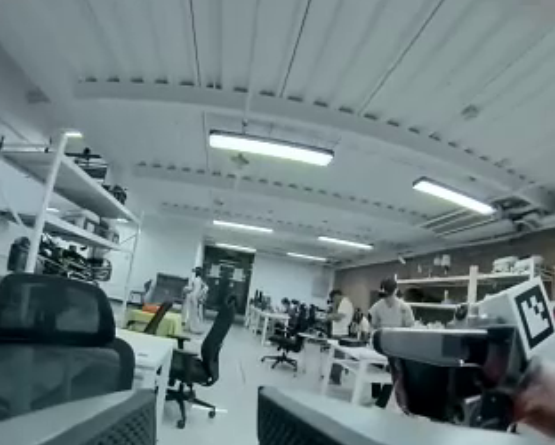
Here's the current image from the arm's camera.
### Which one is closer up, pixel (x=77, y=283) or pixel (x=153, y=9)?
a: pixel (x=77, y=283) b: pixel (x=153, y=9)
a

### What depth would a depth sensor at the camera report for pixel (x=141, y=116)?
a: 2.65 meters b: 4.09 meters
a

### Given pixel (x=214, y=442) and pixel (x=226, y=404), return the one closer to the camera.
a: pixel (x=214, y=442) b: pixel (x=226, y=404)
a

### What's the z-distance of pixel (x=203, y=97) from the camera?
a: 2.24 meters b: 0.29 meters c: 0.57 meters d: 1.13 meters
a

